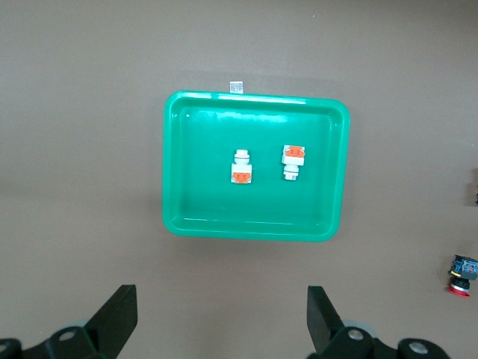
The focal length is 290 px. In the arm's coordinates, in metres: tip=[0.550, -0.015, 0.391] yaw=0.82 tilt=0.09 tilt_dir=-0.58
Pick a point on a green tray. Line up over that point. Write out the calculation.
Green tray: pixel (208, 125)
Spot straight below the gripper: (232, 182)
Error right in the picture ≈ -0.044 m
Error up in the picture ≈ 0.103 m
Picture right, in the arm's axes = (cos(yaw), sin(yaw)) = (cos(0.82), sin(0.82)) = (0.682, 0.731)
Picture up, in the arm's axes = (-sin(yaw), cos(yaw)) = (-0.731, 0.682)
Move = error right × picture right + error up × picture up = -0.044 × (0.682, 0.731) + 0.103 × (-0.731, 0.682) = (-0.105, 0.038) m
New position = tip + move = (0.550, -0.015) + (-0.105, 0.038) = (0.445, 0.023) m
Distance to move = √((-0.105)² + 0.038²) = 0.112 m
Already lined up (within 0.02 m)? 0.112 ≥ 0.02, so no
